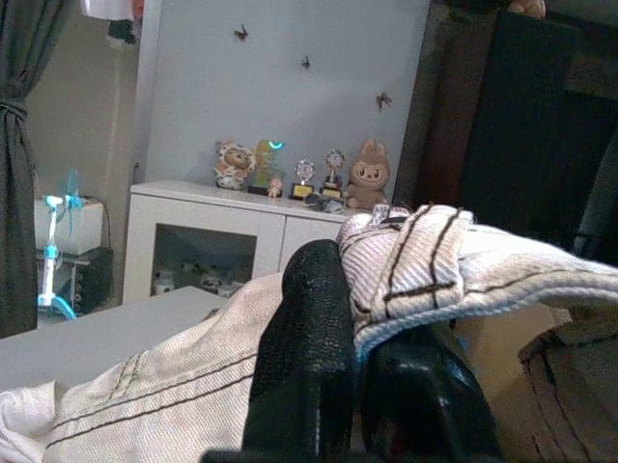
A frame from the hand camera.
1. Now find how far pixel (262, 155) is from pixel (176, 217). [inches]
15.1
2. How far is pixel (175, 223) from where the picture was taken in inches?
36.7
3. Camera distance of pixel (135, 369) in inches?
5.1
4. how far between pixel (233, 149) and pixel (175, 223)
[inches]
15.6
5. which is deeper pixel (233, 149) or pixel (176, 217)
pixel (233, 149)
